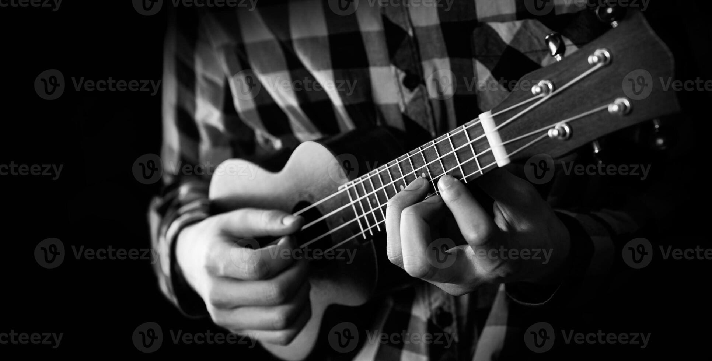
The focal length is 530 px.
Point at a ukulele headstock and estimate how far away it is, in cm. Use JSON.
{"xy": [589, 93], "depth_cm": 30.3}
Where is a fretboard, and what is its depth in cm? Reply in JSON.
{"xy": [416, 163], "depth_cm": 36.8}
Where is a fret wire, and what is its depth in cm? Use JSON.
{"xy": [356, 213], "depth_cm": 41.5}
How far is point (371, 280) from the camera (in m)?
0.430
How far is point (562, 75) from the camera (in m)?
0.311
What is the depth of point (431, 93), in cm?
44.6
